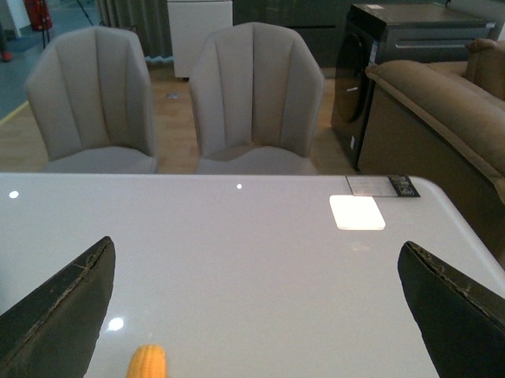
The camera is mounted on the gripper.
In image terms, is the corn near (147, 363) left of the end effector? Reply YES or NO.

YES.

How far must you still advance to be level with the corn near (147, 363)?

14.1 centimeters along the approach axis.

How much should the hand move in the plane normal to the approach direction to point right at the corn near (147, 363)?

Shift 9.5 centimeters to the left and 29.2 centimeters down.

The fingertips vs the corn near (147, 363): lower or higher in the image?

In the image, the fingertips appear higher than the corn near (147, 363).

